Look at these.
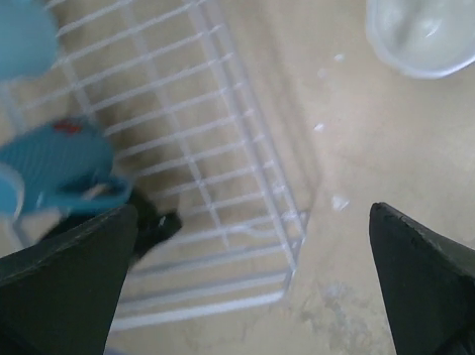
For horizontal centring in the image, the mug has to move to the right.
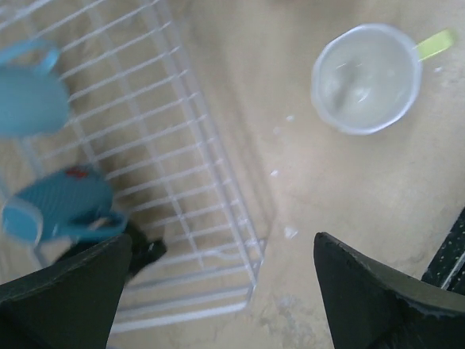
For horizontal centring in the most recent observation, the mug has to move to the right.
